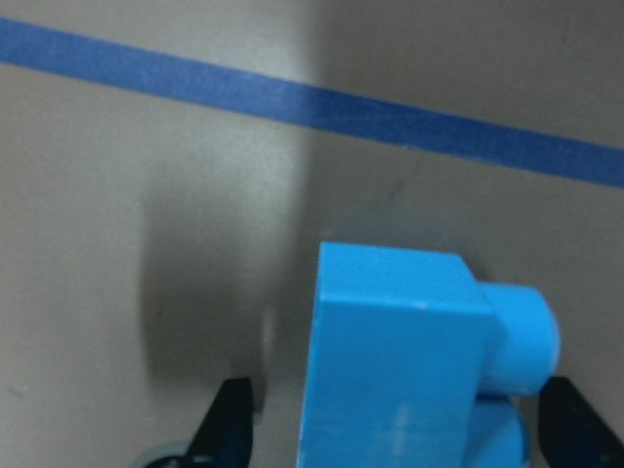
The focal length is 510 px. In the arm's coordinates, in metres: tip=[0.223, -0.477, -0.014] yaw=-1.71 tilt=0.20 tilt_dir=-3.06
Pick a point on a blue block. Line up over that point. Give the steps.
Blue block: pixel (414, 339)
Spot straight below the gripper: (398, 387)
Gap right in the picture ≈ -0.002 m
Gap up in the picture ≈ 0.043 m
Picture right, in the arm's axes = (cos(yaw), sin(yaw)) = (cos(-1.71), sin(-1.71)) = (-0.139, -0.990)
Picture up, in the arm's axes = (-sin(yaw), cos(yaw)) = (0.990, -0.139)
Move = gap right * picture right + gap up * picture up = -0.002 * (-0.139, -0.990) + 0.043 * (0.990, -0.139) = (0.043, -0.004) m
Goal = tip + move = (0.223, -0.477) + (0.043, -0.004) = (0.266, -0.481) m
Length of the move = sqrt(0.043^2 + (-0.004)^2) = 0.043 m
Lined up before the move (within 0.02 m)? 0.043 >= 0.02, so no
